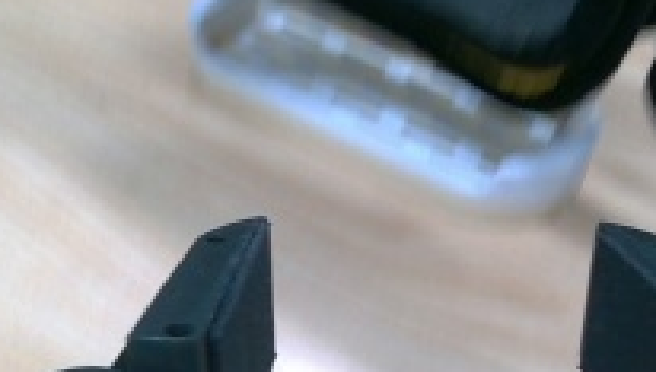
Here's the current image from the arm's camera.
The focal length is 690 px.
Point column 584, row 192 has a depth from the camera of 245 mm.
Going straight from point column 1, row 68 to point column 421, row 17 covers 207 mm.
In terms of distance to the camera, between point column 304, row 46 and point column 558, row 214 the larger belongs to point column 304, row 46.
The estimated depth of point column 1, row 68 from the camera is 300 mm.
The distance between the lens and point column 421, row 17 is 165 mm.
